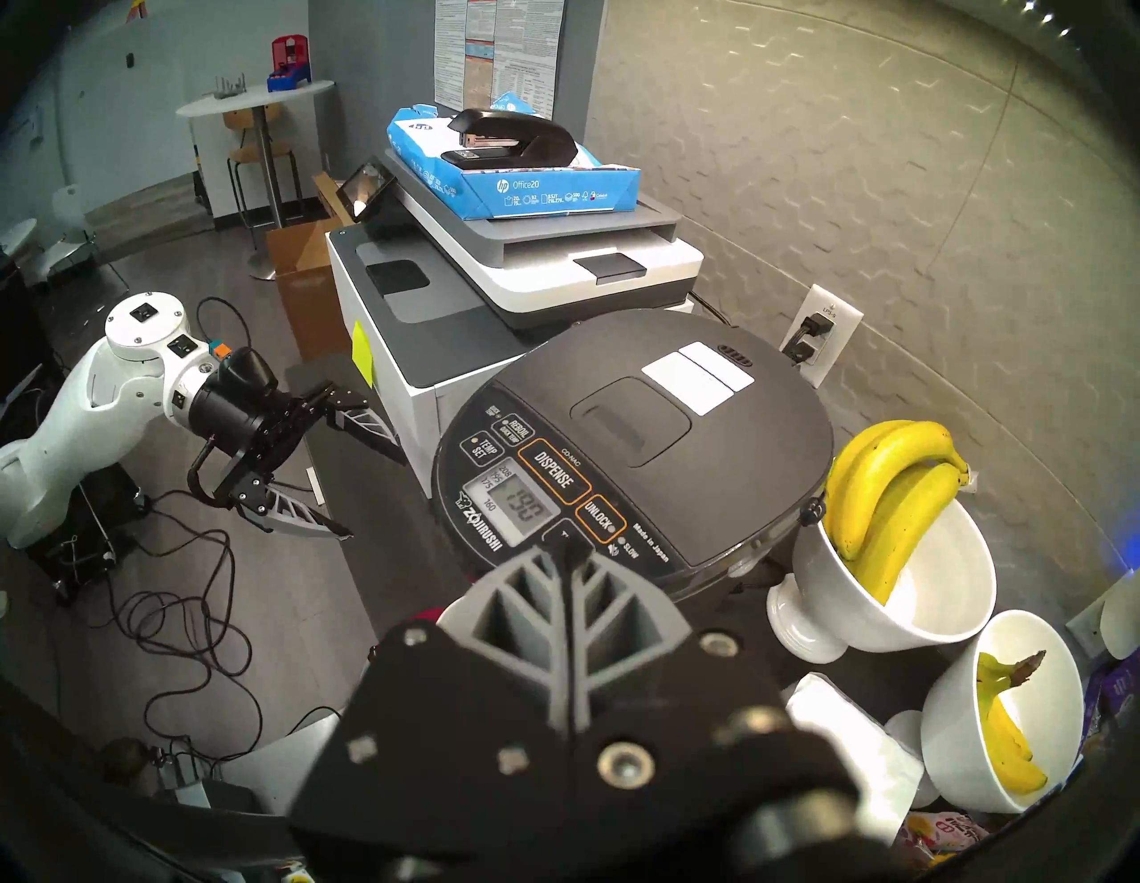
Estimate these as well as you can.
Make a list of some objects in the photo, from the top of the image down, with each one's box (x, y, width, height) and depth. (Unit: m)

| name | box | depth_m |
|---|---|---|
| round white table | [176, 80, 159, 200] | 1.783 |
| cardboard box | [387, 93, 253, 127] | 0.515 |
| black stapler | [441, 108, 137, 62] | 0.488 |
| white printer | [328, 150, 374, 347] | 0.515 |
| cardboard box | [266, 219, 85, 143] | 2.045 |
| white wall outlet | [780, 285, 83, 103] | 0.532 |
| yellow banana | [823, 420, 89, 116] | 0.420 |
| yellow banana | [831, 421, 137, 140] | 0.387 |
| yellow banana | [850, 463, 109, 142] | 0.363 |

